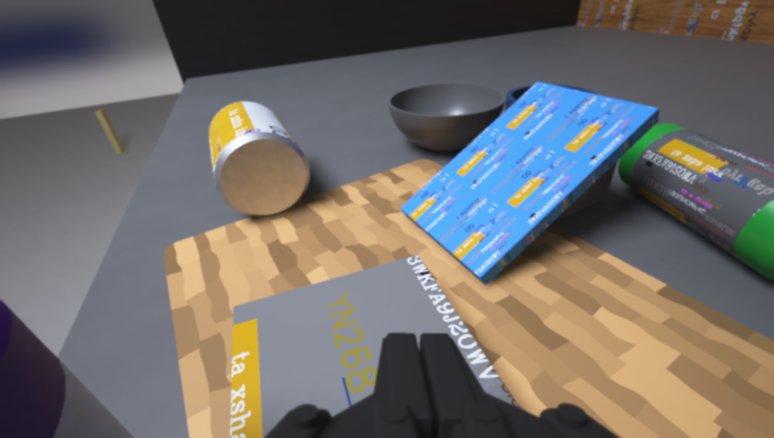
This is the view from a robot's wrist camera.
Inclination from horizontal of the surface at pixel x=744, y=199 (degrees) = 56
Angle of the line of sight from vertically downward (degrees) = 56
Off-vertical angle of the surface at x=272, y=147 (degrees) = 0
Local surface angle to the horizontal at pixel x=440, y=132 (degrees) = 68
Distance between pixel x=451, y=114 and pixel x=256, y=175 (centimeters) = 26.7
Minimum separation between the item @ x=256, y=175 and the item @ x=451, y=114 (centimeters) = 11.0
